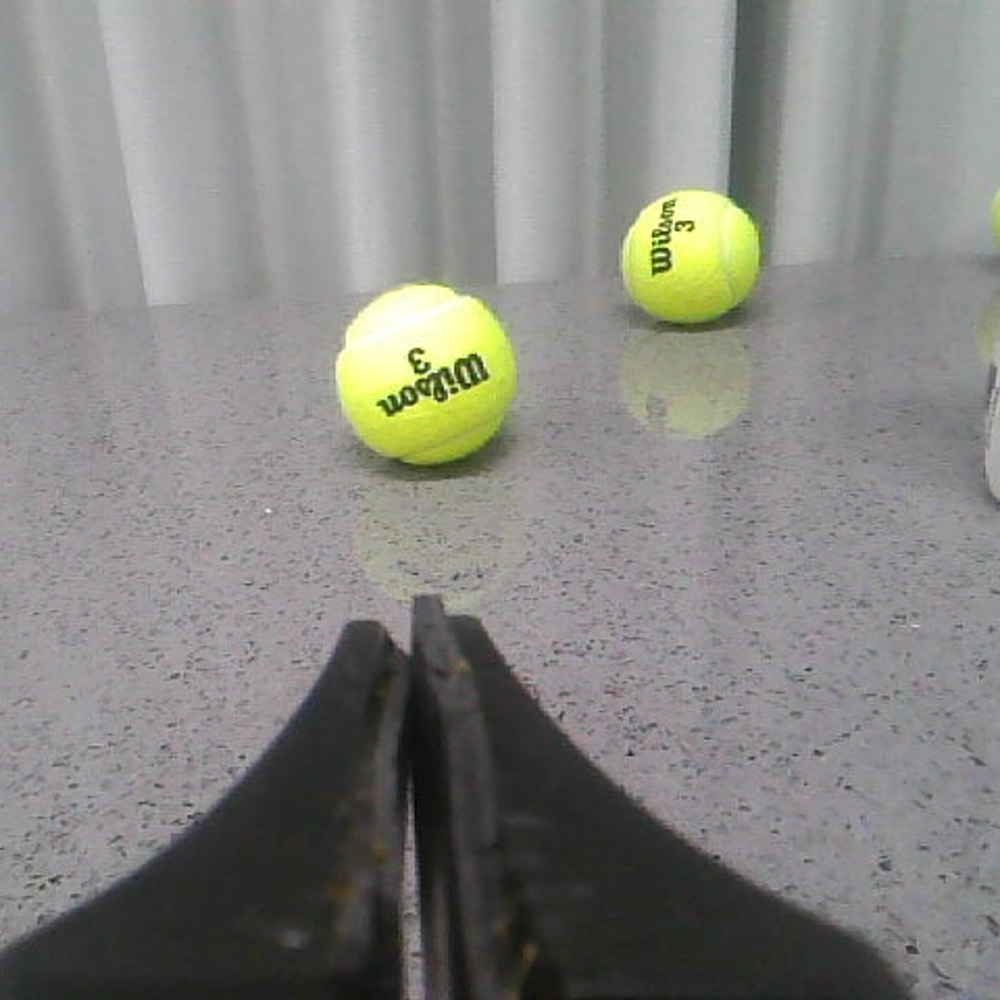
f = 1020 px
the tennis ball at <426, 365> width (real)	0.066 metres
